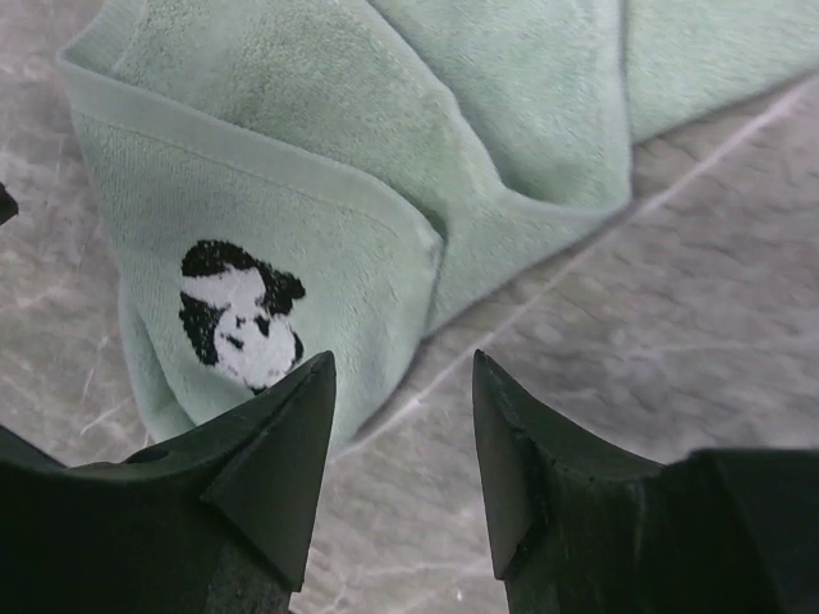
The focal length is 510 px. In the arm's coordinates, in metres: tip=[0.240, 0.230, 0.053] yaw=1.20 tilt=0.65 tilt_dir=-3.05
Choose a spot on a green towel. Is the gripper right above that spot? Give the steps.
Green towel: at (323, 173)
Where the gripper would land: (438, 327)
Error right in the image ≈ -0.039 m
Error up in the image ≈ 0.054 m
Image right, in the arm's axes = (cos(yaw), sin(yaw)) = (cos(1.20), sin(1.20)) = (0.362, 0.932)
Image up, in the arm's axes = (-sin(yaw), cos(yaw)) = (-0.932, 0.362)
Move = error right · image right + error up · image up = -0.039 · (0.362, 0.932) + 0.054 · (-0.932, 0.362) = (-0.064, -0.017) m
New position = tip + move = (0.240, 0.230) + (-0.064, -0.017) = (0.176, 0.213) m
Distance to move = √((-0.064)² + (-0.017)²) = 0.066 m
Lined up (within 0.02 m)? 0.066 ≥ 0.02, so no
